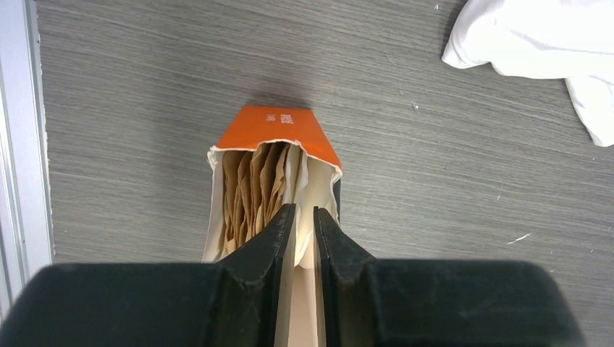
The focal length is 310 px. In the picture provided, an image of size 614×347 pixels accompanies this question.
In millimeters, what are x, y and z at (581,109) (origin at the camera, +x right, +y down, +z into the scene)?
(224, -54, 252)

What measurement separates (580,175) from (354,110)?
8.67 inches

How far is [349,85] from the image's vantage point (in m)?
0.24

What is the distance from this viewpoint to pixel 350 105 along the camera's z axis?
0.809 ft

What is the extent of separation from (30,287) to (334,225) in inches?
3.55

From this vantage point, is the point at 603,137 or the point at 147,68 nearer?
the point at 147,68

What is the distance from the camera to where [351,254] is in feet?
0.28

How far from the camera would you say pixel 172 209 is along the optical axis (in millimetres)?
270

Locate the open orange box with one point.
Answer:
(279, 123)

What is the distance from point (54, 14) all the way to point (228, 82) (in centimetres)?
12.2

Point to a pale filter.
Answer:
(307,178)

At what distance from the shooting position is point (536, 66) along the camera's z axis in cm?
22.0

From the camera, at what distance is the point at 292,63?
23.2 cm

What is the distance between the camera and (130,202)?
265mm

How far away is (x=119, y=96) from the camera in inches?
9.17

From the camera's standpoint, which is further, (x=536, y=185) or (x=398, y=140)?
(x=536, y=185)

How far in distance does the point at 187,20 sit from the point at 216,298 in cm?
23.1

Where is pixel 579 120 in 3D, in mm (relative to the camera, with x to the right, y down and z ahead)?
(231, -47, 262)
